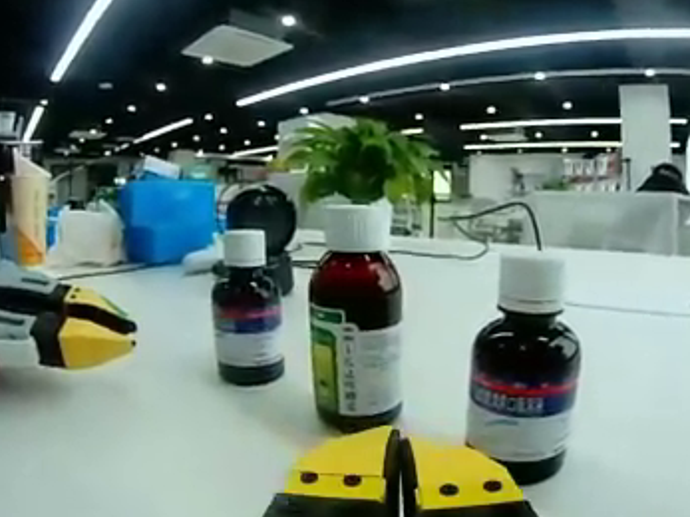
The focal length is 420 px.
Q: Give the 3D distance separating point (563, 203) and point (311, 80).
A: 14.7 ft
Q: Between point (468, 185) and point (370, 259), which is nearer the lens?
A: Point (370, 259)
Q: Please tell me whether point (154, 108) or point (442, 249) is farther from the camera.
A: Point (154, 108)
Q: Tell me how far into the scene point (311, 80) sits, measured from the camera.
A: 16.0 ft
